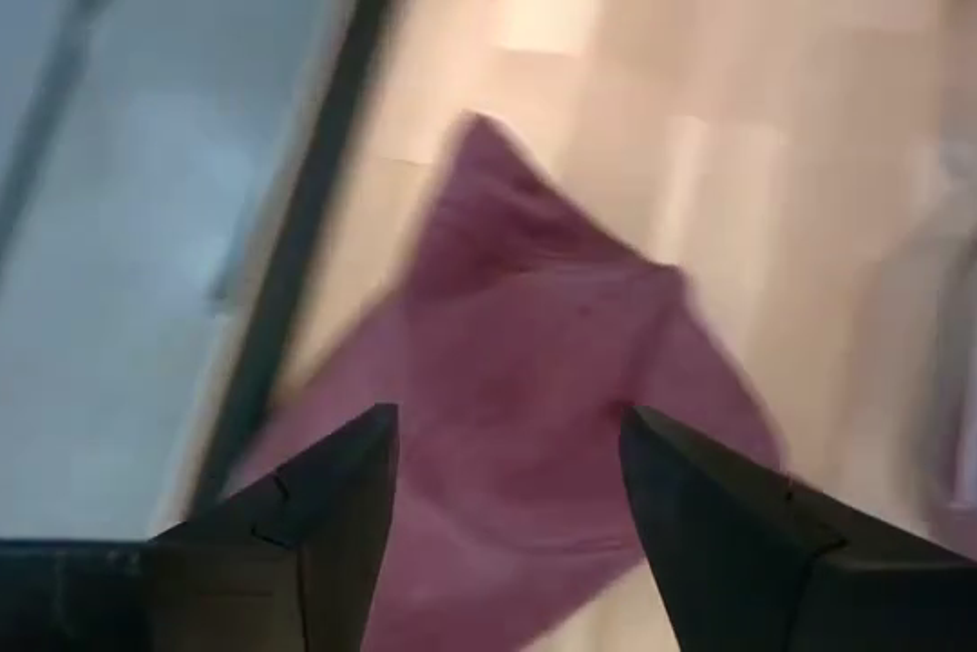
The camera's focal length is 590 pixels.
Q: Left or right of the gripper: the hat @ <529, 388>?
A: right
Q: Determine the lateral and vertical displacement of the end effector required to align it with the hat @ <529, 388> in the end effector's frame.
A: 0.9 inches to the right; 2.0 inches down
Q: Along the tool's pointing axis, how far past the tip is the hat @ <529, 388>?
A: 5.0 inches
